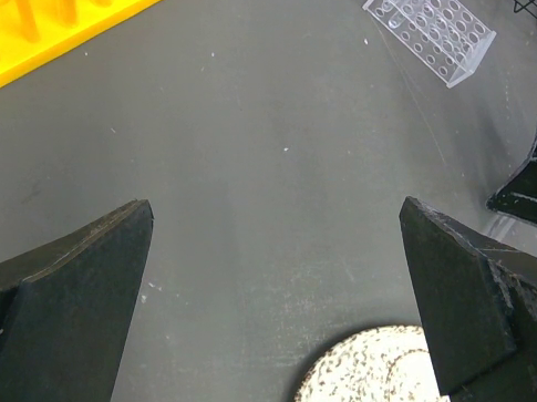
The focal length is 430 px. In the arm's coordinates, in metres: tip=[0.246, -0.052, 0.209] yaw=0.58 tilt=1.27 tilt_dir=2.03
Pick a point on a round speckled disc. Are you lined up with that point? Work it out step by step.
Round speckled disc: pixel (378, 374)
Going straight down, the gripper lands at: (187, 270)
Error right in the image ≈ 0.156 m
Error up in the image ≈ -0.075 m
Image right, in the arm's axes = (cos(yaw), sin(yaw)) = (cos(0.58), sin(0.58)) = (0.836, 0.548)
Image up, in the arm's axes = (-sin(yaw), cos(yaw)) = (-0.548, 0.836)
Move = error right · image right + error up · image up = 0.156 · (0.836, 0.548) + (-0.075) · (-0.548, 0.836) = (0.172, 0.023) m
Goal = tip + move = (0.246, -0.052) + (0.172, 0.023) = (0.418, -0.029) m
Distance to move = √(0.172² + 0.023²) = 0.174 m
Lined up (within 0.02 m)? 0.174 ≥ 0.02, so no
